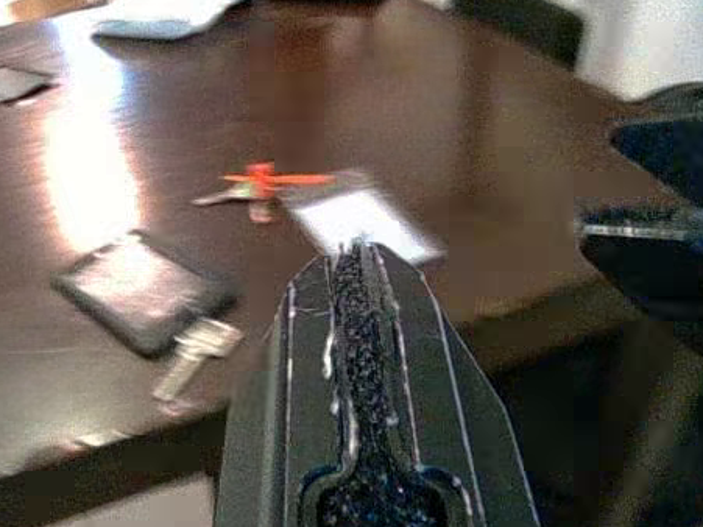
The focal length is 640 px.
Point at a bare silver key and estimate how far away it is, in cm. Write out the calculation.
Location: (209, 337)
Opposite edges: (157, 383), (228, 324)
Apparent size = sqrt((228 - 157)^2 + (383 - 324)^2) = 92 px
True size: about 4.5 cm
Depth = focal length * true size / apparent size = 640 * 4.5 / 92 = 31.3 cm
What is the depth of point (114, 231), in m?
0.394
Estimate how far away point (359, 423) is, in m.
0.069
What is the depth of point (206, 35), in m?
0.729
